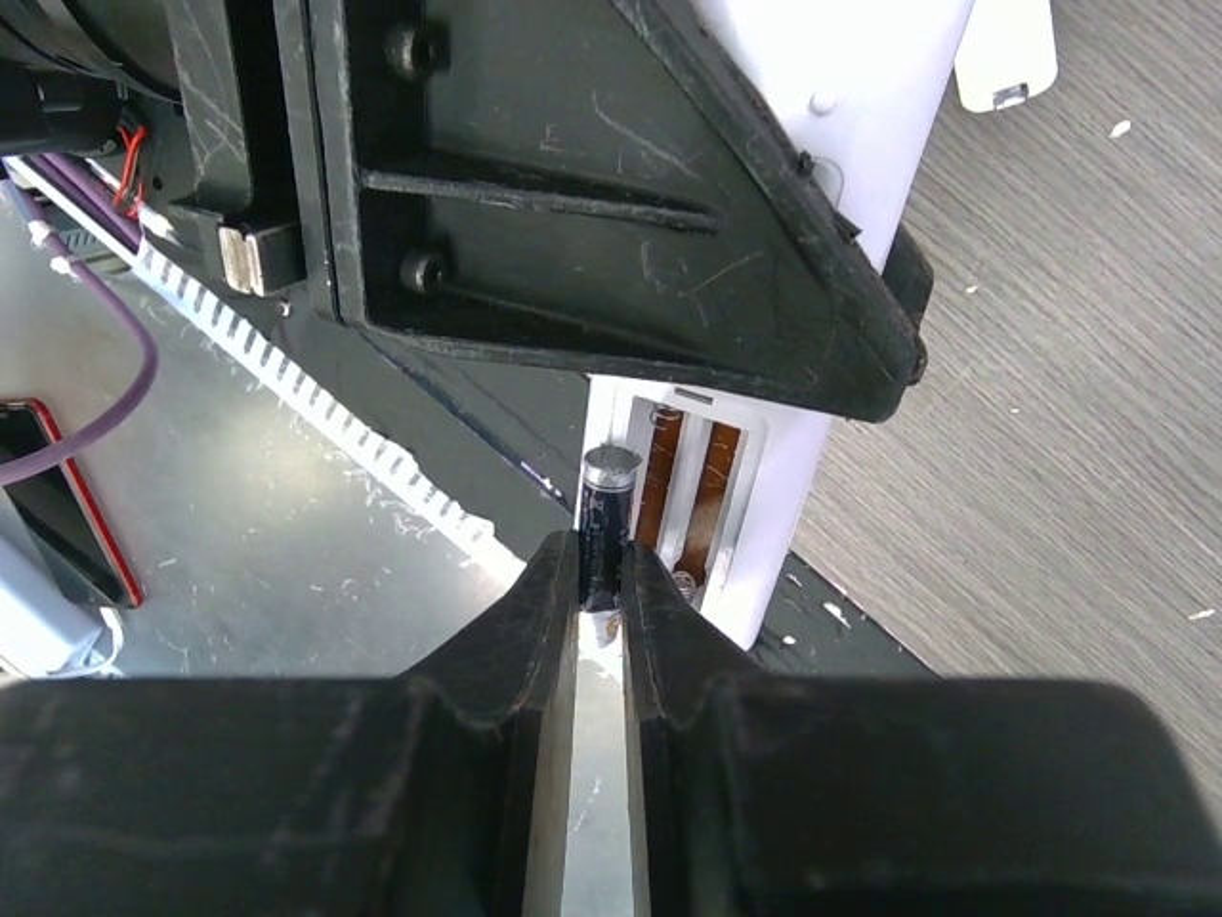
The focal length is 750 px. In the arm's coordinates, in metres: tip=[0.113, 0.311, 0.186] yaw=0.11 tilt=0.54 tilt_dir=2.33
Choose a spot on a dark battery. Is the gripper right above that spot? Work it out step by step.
Dark battery: pixel (611, 503)
Going straight down, the gripper lands at: (756, 326)
Offset right in the image ≈ 0.006 m (measured parallel to the ground, though from here the point appears left of the landing spot)
Offset up in the image ≈ 0.014 m (measured parallel to the ground, though from here the point appears below the landing spot)
Image right, in the arm's axes = (cos(yaw), sin(yaw)) = (cos(0.11), sin(0.11)) = (0.994, 0.110)
Image up, in the arm's axes = (-sin(yaw), cos(yaw)) = (-0.110, 0.994)
Move = offset right × image right + offset up × image up = 0.006 × (0.994, 0.110) + 0.014 × (-0.110, 0.994) = (0.004, 0.015) m
Target = tip + move = (0.113, 0.311) + (0.004, 0.015) = (0.117, 0.326) m
Length of the move = √(0.004² + 0.015²) = 0.016 m
Lined up (within 0.02 m)? 0.016 < 0.02, so yes
